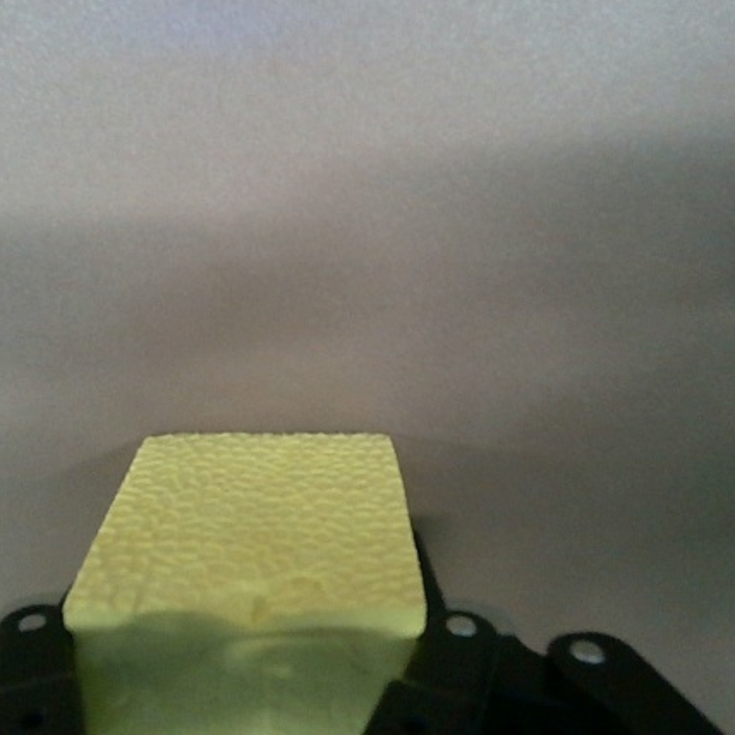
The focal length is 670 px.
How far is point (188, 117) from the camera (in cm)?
13.3
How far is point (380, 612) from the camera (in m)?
0.103
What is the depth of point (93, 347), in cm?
14.9
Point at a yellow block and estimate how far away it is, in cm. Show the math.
Position in the image: (244, 598)
Endpoints: (74, 584), (419, 584)
Apparent size = 419 - 74 = 345 px
Real size ~ 5.6 cm
Depth = focal length * real size / apparent size = 670 * 5.6 / 345 = 10.9 cm
